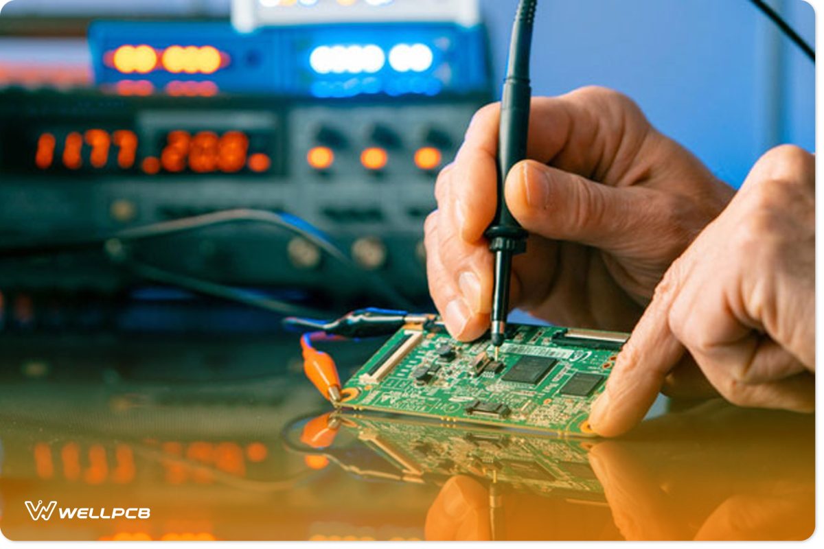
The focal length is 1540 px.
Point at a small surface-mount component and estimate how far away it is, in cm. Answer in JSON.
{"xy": [590, 338], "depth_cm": 61.3}
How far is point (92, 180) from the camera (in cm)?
91.1
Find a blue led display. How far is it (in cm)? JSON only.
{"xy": [290, 57], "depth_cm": 95.0}
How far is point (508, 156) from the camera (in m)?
0.659
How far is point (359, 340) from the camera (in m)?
0.738
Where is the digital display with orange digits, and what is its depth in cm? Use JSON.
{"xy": [151, 152], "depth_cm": 91.3}
